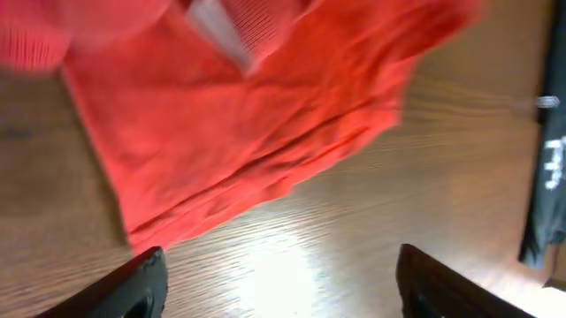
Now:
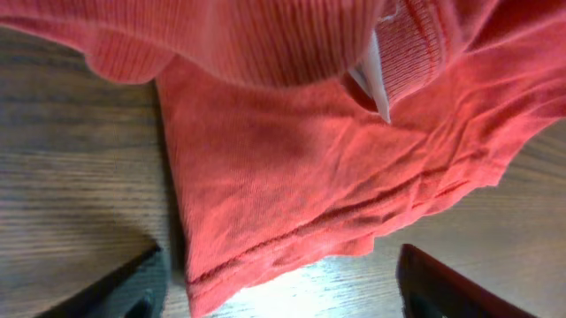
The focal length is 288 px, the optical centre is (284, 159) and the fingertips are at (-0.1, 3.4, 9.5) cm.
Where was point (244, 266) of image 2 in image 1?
[178, 217]
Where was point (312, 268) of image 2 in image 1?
[247, 217]
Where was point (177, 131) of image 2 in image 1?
[89, 109]
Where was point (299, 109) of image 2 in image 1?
[192, 82]
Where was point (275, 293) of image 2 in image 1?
[217, 244]
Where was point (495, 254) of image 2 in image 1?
[422, 189]
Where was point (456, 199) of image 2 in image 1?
[366, 141]
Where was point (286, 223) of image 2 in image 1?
[208, 178]
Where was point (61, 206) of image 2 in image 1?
out of view
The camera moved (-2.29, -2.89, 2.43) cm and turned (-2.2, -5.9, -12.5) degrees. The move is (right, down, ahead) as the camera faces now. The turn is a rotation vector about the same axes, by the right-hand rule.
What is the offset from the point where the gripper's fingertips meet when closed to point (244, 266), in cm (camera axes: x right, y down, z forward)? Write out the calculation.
Same point in image 1: (178, 217)
Lens distortion: small
With the camera's turn undone = (178, 217) rotated by (2.2, 5.9, 12.5) degrees = (202, 184)
Shift in y = 184 - 266 = -82 px
Pixels from centre = 184 - 159 = 25 px
Depth = (focal length · move down - pixels from centre · move ahead) / shift = (288 · (-2.89) - 25 · 2.43) / (-82) = (-832.32 - 60.75) / (-82) = -893.07 / (-82) = 10.9 cm
Right of the camera = (x - centre x) · depth / focal length = (244 - 284) · 10.9 / 288 = -1.5 cm
Down from the camera = (y - centre y) · depth / focal length = (266 - 159) · 10.9 / 288 = 4.0 cm
From the fingertips = (right, down, depth) - fingertips = (-1.5, 4.0, 10.9) - (-0.1, 3.4, 9.5) = (-1.4, 0.6, 1.4) cm
If I closed now, would that point be between the fingertips? maybe
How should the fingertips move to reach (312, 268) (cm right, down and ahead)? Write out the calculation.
Same point in image 1: (247, 217)
Lens distortion: small
With the camera's turn undone = (247, 217) rotated by (2.2, 5.9, 12.5) degrees = (267, 199)
Shift in y = 199 - 268 = -69 px
Pixels from centre = 199 - 159 = 40 px
Depth = (focal length · move down - pixels from centre · move ahead) / shift = (288 · (-2.89) - 40 · 2.43) / (-69) = (-832.32 - 97.2) / (-69) = -929.52 / (-69) = 13.5 cm
Right of the camera = (x - centre x) · depth / focal length = (312 - 284) · 13.5 / 288 = 1.3 cm
Down from the camera = (y - centre y) · depth / focal length = (268 - 159) · 13.5 / 288 = 5.1 cm
From the fingertips = (right, down, depth) - fingertips = (1.3, 5.1, 13.5) - (-0.1, 3.4, 9.5) = (1.4, 1.7, 4.0) cm
If I closed now, would that point be between the fingertips? no
